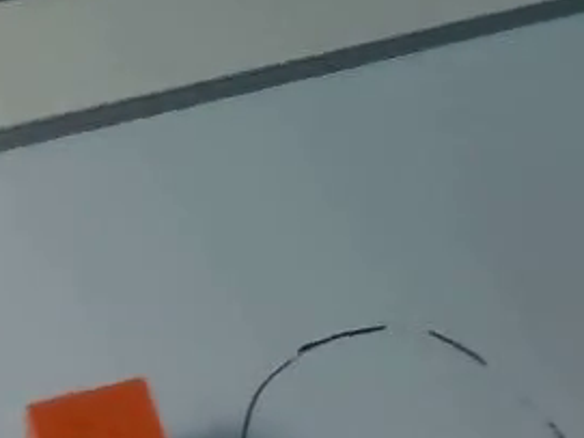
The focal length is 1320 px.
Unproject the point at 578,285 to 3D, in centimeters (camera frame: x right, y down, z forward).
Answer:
(13.8, 3.3, 66.2)

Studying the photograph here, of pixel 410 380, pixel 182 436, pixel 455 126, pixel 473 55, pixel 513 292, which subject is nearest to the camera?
pixel 182 436

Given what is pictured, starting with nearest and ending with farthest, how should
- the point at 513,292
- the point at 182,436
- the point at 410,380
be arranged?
the point at 182,436
the point at 410,380
the point at 513,292

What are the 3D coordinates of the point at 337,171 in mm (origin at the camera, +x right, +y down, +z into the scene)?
(23, -24, 689)

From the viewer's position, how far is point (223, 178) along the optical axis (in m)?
0.671

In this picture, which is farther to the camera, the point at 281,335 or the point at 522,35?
the point at 522,35

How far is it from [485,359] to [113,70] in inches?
10.30

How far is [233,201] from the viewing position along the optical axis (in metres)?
0.660

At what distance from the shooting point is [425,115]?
0.736m

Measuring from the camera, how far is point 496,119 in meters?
0.744

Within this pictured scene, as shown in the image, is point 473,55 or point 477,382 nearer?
point 477,382

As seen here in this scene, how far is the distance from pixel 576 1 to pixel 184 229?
325 millimetres

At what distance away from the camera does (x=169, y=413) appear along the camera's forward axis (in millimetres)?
561

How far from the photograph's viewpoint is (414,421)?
582mm

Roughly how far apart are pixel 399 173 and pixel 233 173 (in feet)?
0.288

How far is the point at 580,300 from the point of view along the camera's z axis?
65.5 centimetres

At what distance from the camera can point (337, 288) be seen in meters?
0.629

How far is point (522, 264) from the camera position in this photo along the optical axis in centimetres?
66.5

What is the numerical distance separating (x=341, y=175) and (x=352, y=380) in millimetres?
136

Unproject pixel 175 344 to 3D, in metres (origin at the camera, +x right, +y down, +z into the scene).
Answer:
(-0.052, 0.056, 0.588)

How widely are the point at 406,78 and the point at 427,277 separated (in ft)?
0.507

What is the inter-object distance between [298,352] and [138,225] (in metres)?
0.104

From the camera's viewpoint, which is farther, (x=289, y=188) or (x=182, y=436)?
(x=289, y=188)
